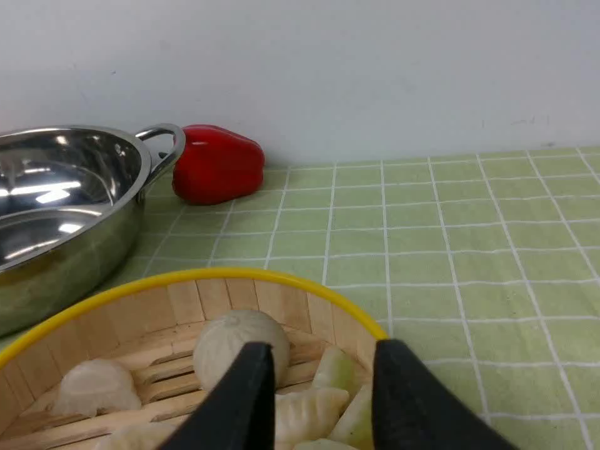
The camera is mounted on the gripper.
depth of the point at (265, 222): 52.2 cm
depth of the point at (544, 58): 52.6 cm
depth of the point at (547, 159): 55.7 cm
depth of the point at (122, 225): 44.5 cm
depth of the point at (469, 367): 33.3 cm
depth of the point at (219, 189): 55.2 cm
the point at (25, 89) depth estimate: 59.8 cm
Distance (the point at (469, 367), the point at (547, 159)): 30.4 cm
